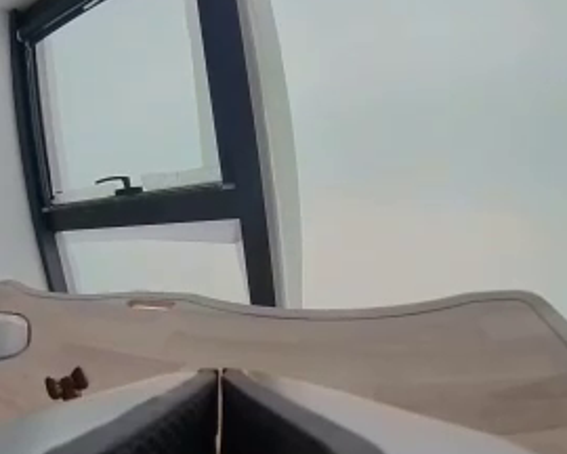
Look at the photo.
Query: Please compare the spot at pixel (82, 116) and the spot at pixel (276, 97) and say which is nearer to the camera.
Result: The spot at pixel (276, 97)
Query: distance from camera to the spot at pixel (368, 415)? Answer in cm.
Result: 8.1 cm
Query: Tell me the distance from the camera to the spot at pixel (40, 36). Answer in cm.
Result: 89.0 cm
